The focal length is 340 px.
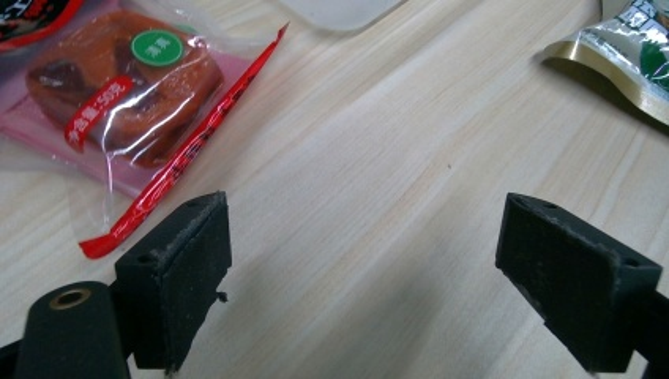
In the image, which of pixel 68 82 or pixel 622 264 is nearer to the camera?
pixel 622 264

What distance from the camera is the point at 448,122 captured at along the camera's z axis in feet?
0.504

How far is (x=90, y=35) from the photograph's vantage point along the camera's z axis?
126 mm

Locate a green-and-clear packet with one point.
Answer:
(624,54)

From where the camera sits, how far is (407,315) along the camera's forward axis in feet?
0.381

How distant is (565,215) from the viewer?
7.9 cm

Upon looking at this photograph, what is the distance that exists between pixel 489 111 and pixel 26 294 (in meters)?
0.192

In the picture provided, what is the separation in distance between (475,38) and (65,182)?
198 millimetres

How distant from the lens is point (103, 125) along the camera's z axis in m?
0.112

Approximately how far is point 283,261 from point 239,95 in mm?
73

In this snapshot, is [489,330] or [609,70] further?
[609,70]

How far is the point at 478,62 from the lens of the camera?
17.2cm

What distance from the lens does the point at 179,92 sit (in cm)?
12.4

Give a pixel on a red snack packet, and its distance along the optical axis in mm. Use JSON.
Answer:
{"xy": [119, 87], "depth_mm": 116}

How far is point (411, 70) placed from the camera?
16.6 centimetres

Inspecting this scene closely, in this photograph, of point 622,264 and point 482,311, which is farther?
point 482,311

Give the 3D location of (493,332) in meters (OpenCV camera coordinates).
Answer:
(0.054, 0.048, 0.115)

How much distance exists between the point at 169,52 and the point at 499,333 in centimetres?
15.4

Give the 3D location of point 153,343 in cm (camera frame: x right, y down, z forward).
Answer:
(-3.4, 2.9, 6.4)
